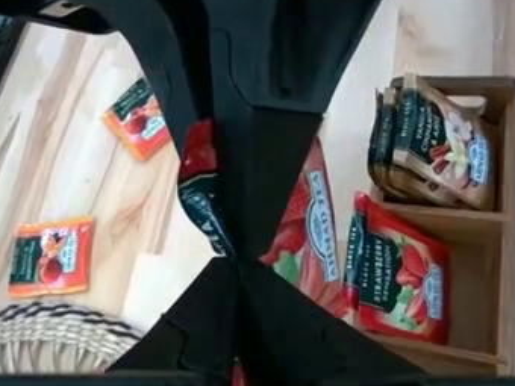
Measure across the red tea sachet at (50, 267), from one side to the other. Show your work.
Actual size ≈ 6.3 cm
Edges: (50, 223), (50, 294)
Size in the image = 294 - 223 = 71 px
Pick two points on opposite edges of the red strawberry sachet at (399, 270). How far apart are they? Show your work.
Actual size ≈ 6.5 cm
Edges: (393, 335), (404, 222)
Size in the image = √((404 - 393)² + (335 - 222)²) = 114 px
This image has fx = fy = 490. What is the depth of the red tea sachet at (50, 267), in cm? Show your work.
Depth = focal length × actual size / size in the image = 490 × 6.3 / 71 = 43.5 cm
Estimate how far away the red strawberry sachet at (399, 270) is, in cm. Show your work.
Depth = focal length × actual size / size in the image = 490 × 6.5 / 114 = 27.9 cm
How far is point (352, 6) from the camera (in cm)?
11.4
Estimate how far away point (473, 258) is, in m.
0.30
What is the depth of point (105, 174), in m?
0.44
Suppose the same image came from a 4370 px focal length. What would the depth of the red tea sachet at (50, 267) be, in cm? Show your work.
Depth = focal length × actual size / size in the image = 4370 × 6.3 / 71 = 387.8 cm
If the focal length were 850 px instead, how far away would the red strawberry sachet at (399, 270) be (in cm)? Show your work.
Depth = focal length × actual size / size in the image = 850 × 6.5 / 114 = 48.5 cm
